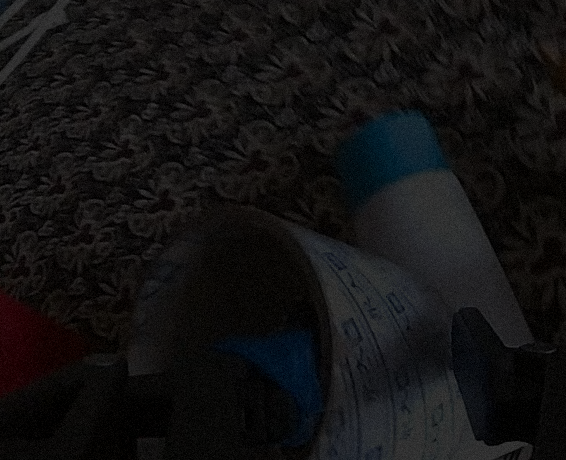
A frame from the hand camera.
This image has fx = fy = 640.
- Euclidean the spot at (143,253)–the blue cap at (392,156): 0.124 metres
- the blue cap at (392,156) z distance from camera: 0.217 metres
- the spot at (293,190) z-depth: 0.261 metres
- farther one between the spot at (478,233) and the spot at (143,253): the spot at (143,253)
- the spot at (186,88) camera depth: 0.328 metres
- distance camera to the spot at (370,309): 0.127 metres
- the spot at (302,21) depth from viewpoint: 0.309 metres
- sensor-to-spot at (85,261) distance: 0.301 metres
